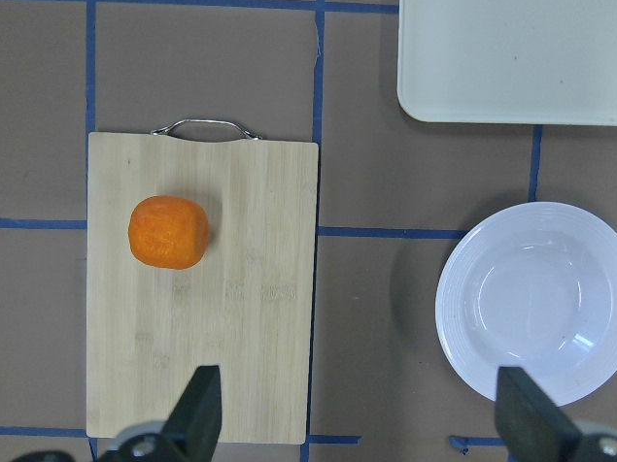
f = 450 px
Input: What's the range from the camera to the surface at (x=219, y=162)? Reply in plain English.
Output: The surface at (x=219, y=162) sits about 47.6 cm away.
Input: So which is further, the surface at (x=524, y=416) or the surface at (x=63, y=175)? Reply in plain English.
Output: The surface at (x=63, y=175) is further.
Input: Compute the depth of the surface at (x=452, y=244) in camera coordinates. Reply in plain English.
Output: About 49.9 cm from the camera.
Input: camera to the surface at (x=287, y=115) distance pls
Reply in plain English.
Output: Close to 48.5 cm.
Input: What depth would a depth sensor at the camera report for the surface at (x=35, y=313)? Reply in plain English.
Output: Roughly 49.8 cm from the viewpoint.
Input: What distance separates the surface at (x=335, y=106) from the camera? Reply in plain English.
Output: It's about 48.5 cm away.
